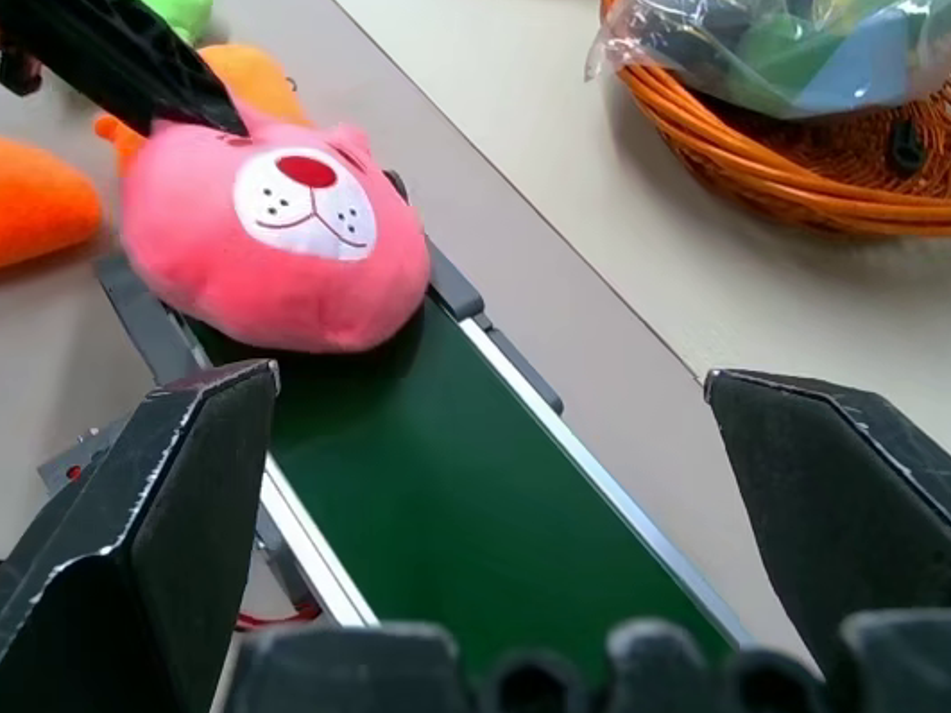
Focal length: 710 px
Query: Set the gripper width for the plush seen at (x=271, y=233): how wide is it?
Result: Roughly 9.4 cm.
